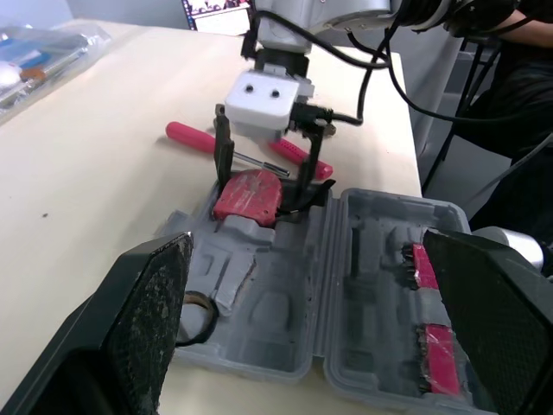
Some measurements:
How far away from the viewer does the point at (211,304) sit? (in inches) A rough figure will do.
10 inches.
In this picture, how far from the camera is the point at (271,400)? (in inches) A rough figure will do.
8 inches.
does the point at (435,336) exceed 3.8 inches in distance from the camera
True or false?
True.
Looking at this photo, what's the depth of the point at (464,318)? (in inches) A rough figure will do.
3 inches.
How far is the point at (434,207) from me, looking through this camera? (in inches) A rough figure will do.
13 inches.
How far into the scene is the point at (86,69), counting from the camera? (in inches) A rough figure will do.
23 inches.
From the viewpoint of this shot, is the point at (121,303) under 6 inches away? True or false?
True.
